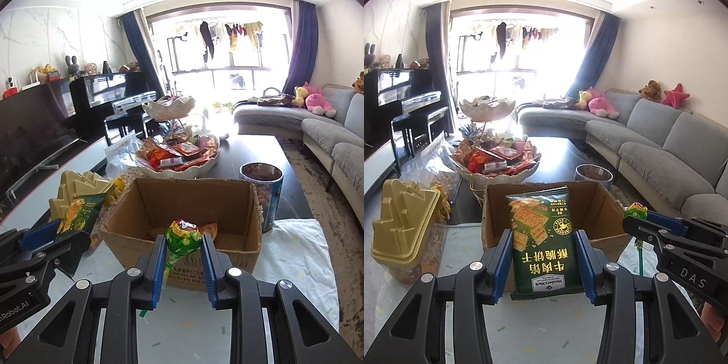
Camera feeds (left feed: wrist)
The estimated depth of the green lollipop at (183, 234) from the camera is 4.2 inches.
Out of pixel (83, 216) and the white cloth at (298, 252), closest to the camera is pixel (83, 216).
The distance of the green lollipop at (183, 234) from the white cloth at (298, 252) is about 13.0 inches.
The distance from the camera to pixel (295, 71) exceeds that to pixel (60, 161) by 18.1 inches.
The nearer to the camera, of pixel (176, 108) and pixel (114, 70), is pixel (176, 108).
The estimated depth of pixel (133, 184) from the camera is 13.1 inches.
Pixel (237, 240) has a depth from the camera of 13.4 inches.
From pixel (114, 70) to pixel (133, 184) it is 103.5 inches.
